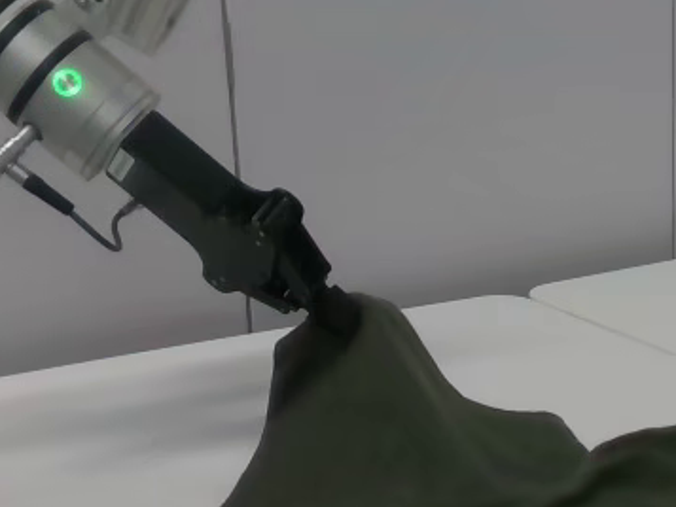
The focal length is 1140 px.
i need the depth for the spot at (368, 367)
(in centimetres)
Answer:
About 61.3 centimetres.
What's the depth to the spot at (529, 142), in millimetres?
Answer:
955 millimetres.
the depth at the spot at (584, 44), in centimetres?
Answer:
The depth is 95.4 centimetres.
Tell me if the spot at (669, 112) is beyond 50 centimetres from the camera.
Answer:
Yes
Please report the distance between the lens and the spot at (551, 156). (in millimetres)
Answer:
About 965 millimetres.
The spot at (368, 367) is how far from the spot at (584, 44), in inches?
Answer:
approx 18.0 inches
